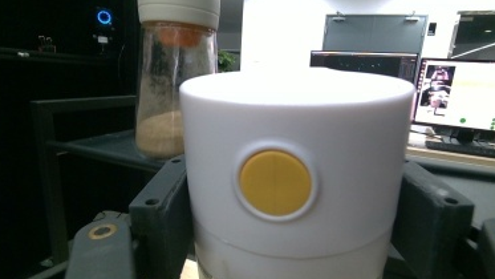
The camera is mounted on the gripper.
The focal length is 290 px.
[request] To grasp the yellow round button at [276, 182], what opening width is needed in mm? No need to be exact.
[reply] That'd be about 15 millimeters.
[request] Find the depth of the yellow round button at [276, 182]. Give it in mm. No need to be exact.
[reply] Around 59 millimeters.
